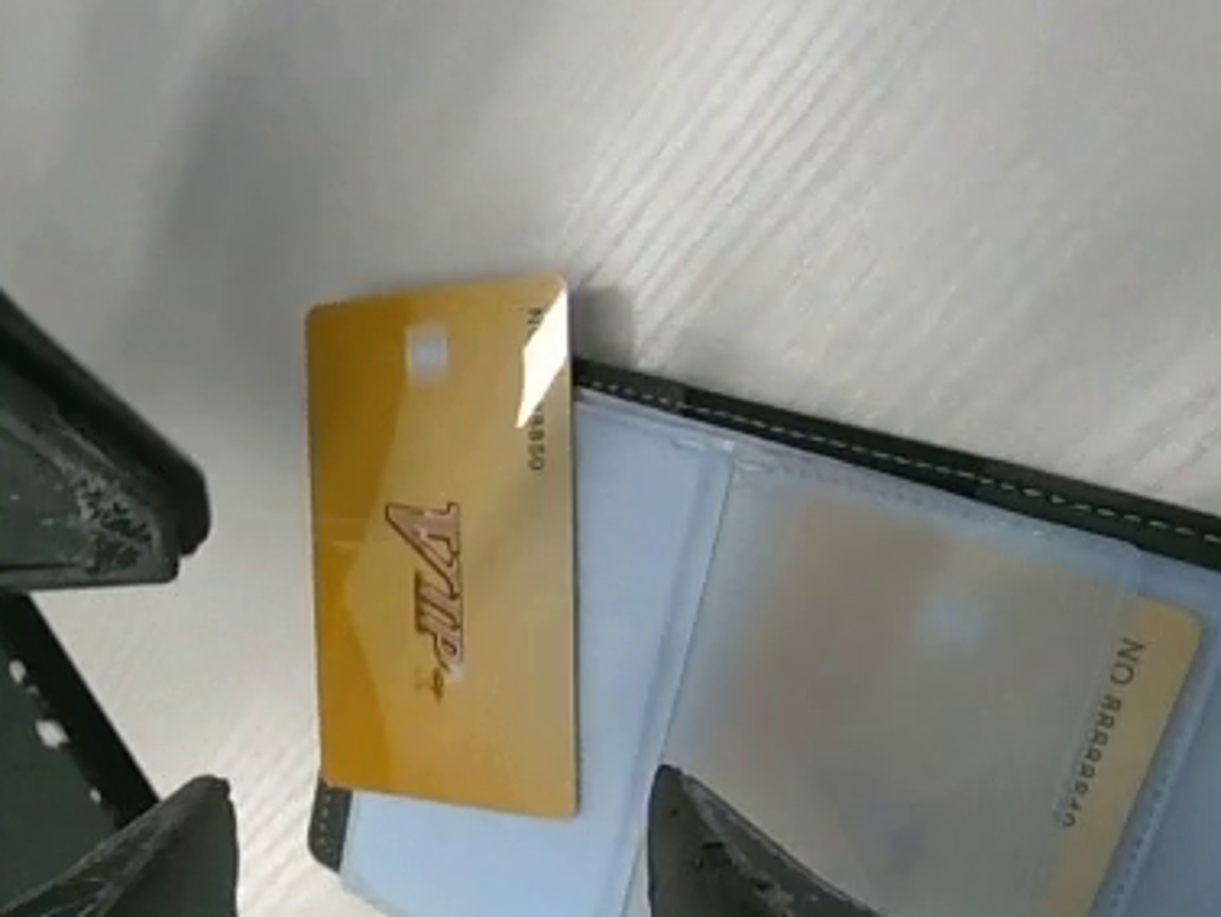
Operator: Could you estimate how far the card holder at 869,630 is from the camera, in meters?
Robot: About 0.170 m.
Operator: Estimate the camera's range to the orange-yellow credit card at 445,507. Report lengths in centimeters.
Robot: About 21.0 cm.
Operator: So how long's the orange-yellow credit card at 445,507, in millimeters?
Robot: About 85 mm.
